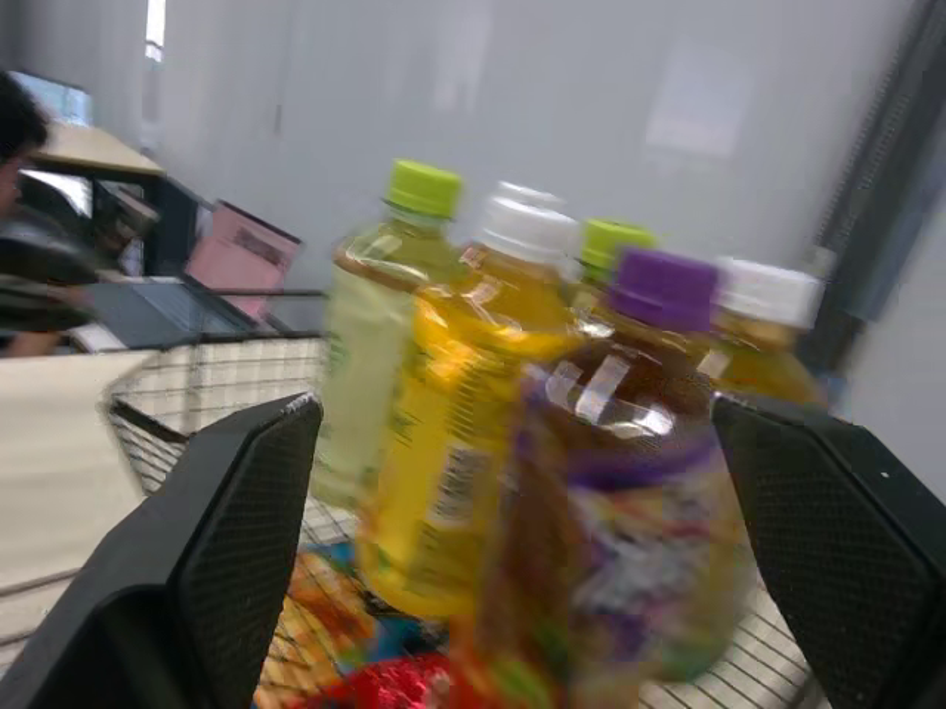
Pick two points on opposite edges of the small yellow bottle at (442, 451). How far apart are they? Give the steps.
Actual size ≈ 15.6 cm
Opposite edges: (382, 598), (543, 209)
Size in the image = sqrt((543 - 382)^2 + (598 - 209)^2) = 421 px
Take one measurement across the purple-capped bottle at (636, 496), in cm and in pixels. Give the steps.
Actual size ≈ 5.5 cm
Opposite edges: (514, 461), (717, 520)
Size in the image = sqrt((717 - 514)^2 + (520 - 461)^2) = 211 px
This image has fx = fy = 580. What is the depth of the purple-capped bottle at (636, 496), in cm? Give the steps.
Depth = focal length * actual size / size in the image = 580 * 5.5 / 211 = 15.1 cm
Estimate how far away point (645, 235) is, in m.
0.222
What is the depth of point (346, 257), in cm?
25.3
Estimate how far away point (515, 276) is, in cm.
20.2
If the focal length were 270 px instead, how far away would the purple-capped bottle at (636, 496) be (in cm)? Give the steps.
Depth = focal length * actual size / size in the image = 270 * 5.5 / 211 = 7.0 cm
